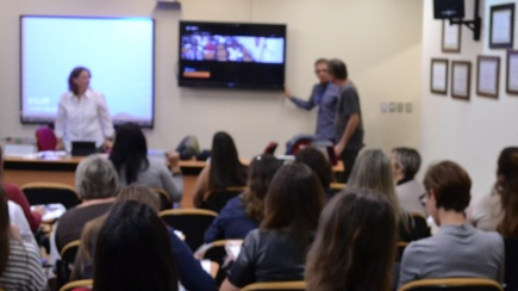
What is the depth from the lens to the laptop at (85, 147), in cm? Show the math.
Opposite edges: (71, 148), (98, 148)
Physical size across the view ~ 27.9 cm
Apparent size = 98 - 71 = 27 px
Focal length ~ 760 px
Distance from the camera = focal length * physical size / apparent size = 760 * 27.9 / 27 = 785.3 cm
